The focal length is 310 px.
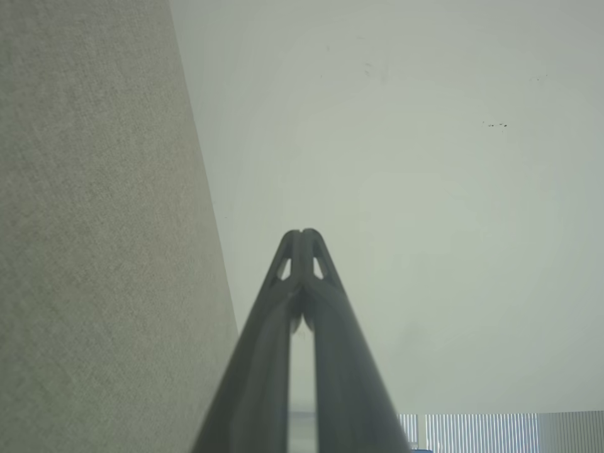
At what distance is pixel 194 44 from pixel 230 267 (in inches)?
19.39

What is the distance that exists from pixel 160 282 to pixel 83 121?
5.88 inches

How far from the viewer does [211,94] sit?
546mm

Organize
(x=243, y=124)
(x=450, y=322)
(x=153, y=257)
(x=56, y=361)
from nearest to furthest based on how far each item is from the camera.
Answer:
1. (x=56, y=361)
2. (x=153, y=257)
3. (x=243, y=124)
4. (x=450, y=322)

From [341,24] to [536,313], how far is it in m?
0.911

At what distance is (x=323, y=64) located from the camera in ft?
1.691

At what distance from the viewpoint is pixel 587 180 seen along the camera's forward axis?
61.1 cm

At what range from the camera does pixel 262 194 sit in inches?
26.26

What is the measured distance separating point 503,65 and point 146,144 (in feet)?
1.886

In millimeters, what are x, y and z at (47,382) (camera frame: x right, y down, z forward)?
(-136, 84, 166)

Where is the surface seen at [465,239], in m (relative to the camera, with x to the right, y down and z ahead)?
(0.386, 0.030, 0.718)

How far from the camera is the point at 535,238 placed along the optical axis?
70.6 cm

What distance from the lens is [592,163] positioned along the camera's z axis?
0.589m

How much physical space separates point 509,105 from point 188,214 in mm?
581

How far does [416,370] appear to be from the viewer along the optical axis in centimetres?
93.2

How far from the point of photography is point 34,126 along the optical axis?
15.4 centimetres

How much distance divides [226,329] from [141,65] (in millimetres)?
379

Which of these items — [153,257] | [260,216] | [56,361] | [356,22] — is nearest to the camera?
[56,361]

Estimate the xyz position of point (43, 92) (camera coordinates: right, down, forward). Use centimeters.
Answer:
(-13.6, -7.0, 15.8)

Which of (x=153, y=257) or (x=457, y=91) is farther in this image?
(x=457, y=91)

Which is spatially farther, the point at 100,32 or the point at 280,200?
the point at 280,200

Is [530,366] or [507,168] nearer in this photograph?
[507,168]

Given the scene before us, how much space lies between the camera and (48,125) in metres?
0.162
